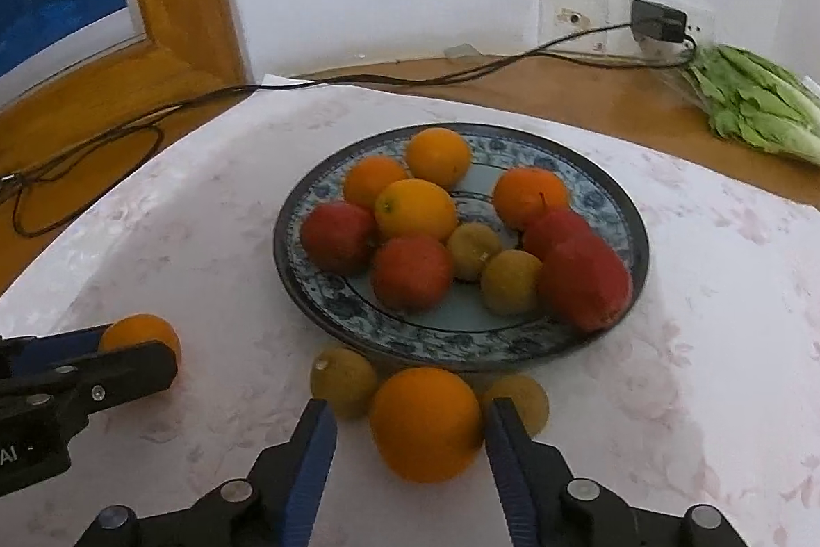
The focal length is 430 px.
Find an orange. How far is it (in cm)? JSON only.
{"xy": [424, 417], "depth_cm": 11.7}
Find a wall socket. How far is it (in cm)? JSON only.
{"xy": [568, 6], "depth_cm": 37.7}
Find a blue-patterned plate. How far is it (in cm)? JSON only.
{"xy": [459, 336], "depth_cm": 16.2}
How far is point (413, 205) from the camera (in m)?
0.168
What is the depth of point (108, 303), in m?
0.192
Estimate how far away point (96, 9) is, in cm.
34.7
